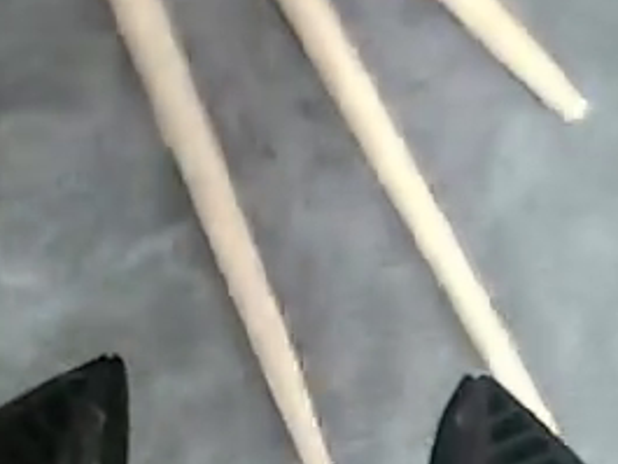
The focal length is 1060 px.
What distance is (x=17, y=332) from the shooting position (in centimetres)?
14.7

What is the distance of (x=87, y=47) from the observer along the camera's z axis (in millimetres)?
131

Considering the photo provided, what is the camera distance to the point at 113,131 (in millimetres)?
141

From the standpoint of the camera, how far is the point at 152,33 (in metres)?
0.132

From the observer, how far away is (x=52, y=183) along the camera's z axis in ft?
0.453

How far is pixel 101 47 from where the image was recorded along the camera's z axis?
0.434 feet
